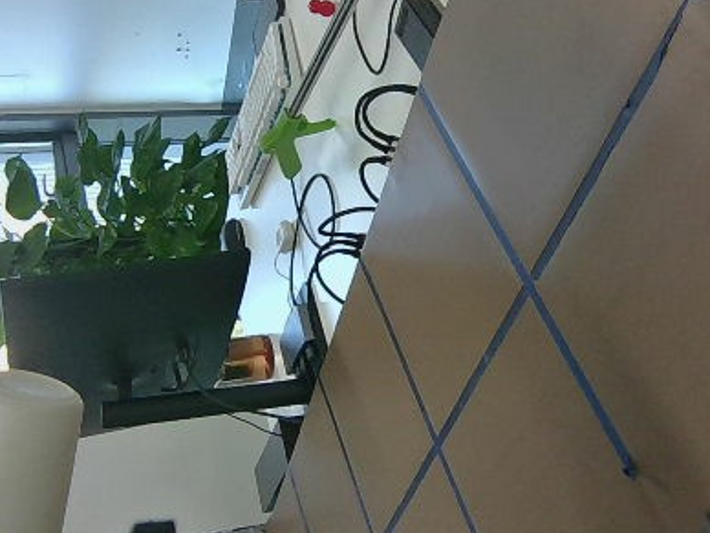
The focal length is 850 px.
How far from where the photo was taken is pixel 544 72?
59.7 cm

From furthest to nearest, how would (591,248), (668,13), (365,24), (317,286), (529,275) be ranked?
(317,286) > (365,24) > (529,275) > (591,248) > (668,13)

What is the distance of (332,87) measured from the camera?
3.822 ft

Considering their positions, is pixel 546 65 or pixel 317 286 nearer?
pixel 546 65

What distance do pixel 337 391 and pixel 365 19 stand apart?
1.519 feet

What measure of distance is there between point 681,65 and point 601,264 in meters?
0.14

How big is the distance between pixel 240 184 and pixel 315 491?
65.4 centimetres

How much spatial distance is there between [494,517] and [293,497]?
24.34 inches

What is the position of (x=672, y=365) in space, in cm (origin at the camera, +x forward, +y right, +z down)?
(50.9, 19.0, 5.9)

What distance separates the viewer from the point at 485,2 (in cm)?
65.8

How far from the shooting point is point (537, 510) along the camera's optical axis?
2.185 feet

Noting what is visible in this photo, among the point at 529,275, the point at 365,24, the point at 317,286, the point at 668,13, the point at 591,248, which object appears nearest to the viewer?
the point at 668,13

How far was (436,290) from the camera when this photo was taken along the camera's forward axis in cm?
78.8

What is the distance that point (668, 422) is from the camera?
1.699 ft

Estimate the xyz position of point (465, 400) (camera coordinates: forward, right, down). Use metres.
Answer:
(0.758, 0.098, 0.118)

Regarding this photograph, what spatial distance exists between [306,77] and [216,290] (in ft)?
1.05

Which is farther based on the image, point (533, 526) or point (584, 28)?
point (533, 526)

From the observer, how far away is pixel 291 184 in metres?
1.35

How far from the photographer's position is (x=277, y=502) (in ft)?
4.52

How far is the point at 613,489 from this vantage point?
1.887ft

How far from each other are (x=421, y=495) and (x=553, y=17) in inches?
19.57

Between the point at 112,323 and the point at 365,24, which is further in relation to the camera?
the point at 112,323

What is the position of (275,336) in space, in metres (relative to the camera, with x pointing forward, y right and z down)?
(1.540, -0.143, 0.125)
